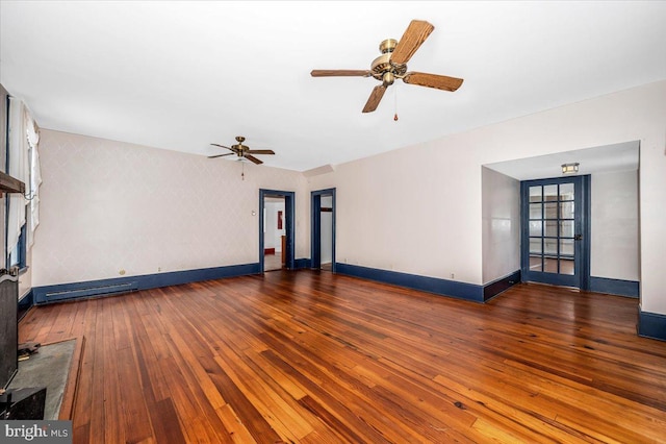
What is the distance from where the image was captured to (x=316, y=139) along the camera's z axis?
15.8 feet

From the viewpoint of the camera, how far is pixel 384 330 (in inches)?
124

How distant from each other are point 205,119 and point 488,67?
366 cm

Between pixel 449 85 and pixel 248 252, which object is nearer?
pixel 449 85

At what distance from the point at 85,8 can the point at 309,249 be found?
21.0 feet

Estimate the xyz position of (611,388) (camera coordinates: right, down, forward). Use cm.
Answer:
(217, 129, 205)

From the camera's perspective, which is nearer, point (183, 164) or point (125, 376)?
point (125, 376)

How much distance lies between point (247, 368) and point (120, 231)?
4.30 metres

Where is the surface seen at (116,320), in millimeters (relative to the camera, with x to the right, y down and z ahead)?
(-2887, 1309, 3500)

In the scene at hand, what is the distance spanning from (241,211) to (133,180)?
86.6 inches

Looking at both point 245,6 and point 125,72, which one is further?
point 125,72

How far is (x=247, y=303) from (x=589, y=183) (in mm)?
6645

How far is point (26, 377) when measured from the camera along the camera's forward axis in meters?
2.20

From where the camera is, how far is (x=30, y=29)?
6.86ft

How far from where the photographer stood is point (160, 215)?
5.36 meters

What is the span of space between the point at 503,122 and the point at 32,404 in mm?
5867

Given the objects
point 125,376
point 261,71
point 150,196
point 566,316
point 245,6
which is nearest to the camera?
point 245,6

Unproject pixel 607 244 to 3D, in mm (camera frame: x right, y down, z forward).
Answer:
(5086, 415, 4879)

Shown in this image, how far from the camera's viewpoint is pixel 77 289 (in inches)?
177

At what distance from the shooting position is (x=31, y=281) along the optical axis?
4180 mm

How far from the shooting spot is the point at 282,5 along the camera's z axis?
1850 millimetres

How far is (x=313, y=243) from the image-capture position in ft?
24.9

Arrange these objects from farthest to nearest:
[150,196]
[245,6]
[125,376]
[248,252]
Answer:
[248,252]
[150,196]
[125,376]
[245,6]
